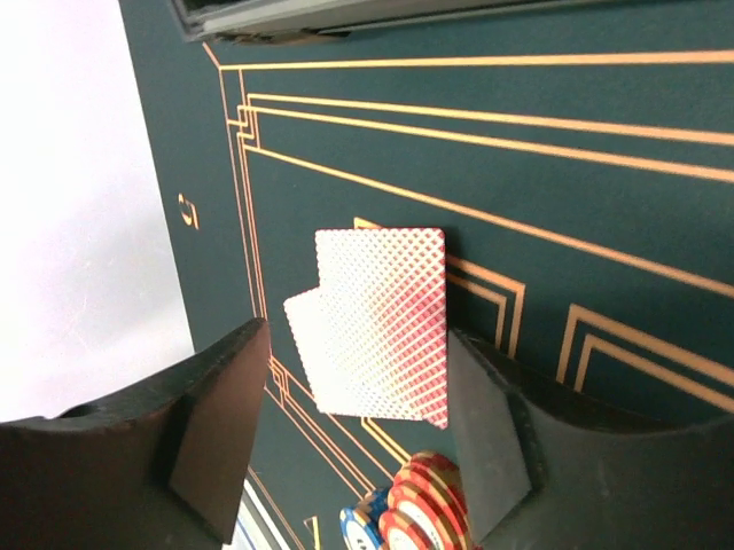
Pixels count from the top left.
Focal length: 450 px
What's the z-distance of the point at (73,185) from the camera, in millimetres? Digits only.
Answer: 439
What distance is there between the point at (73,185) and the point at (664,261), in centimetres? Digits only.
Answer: 49.9
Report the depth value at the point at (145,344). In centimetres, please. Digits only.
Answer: 53.5
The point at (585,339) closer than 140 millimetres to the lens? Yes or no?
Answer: Yes.
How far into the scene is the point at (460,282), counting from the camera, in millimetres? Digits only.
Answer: 140
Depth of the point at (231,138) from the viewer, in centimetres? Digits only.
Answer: 25.9
